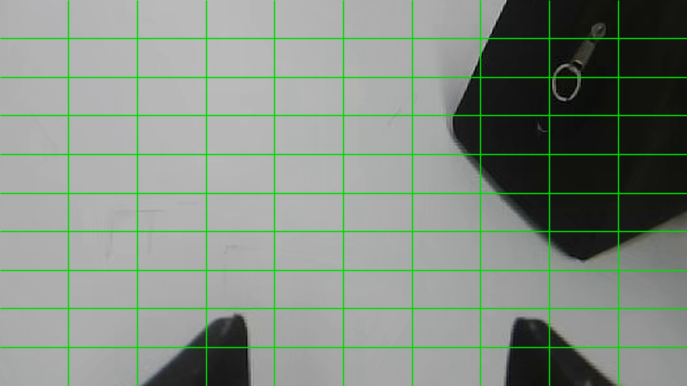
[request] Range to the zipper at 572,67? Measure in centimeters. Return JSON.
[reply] {"estimate_cm": 37.0}
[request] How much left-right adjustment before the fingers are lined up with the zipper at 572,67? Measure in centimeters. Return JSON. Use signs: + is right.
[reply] {"right_cm": 11.3}
